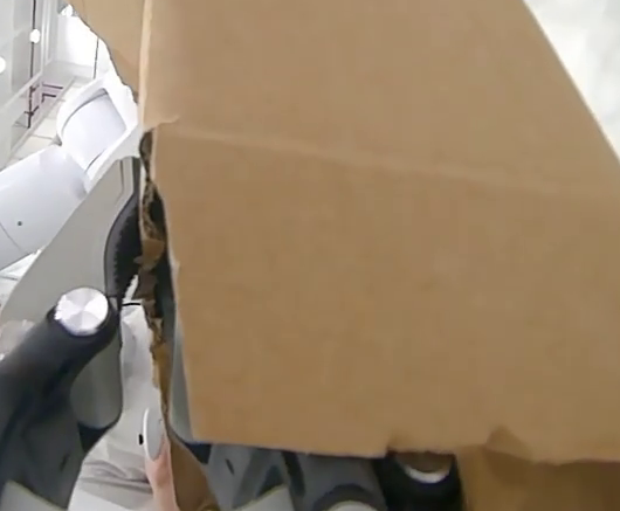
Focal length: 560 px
Prompt: Give me the range from the camera to the spot at (407,209). Use centimeters. Digits only.
Response: 7.1

Prompt: Give me the range from the camera to the spot at (374,315). Use centimeters. Digits only.
Response: 7.1

Prompt: Give me the range from the camera to the spot at (564,391). Use centimeters. Digits only.
Response: 7.7

Prompt: Give me the range from the camera to the spot at (448,215). Use centimeters. Digits only.
Response: 7.2

Prompt: Give me the range from the camera to the spot at (256,156). Use centimeters. Digits only.
Response: 6.7

Prompt: Give me the range from the camera to the spot at (440,309). Use centimeters. Digits only.
Response: 7.3

Prompt: Looking at this photo, what's the depth of the spot at (455,399) (centimeters)? Digits only.
Response: 7.6

Prompt: Give the 3D distance separating the spot at (256,156) and the spot at (455,399). Use centimeters. Digits only.
Response: 3.8

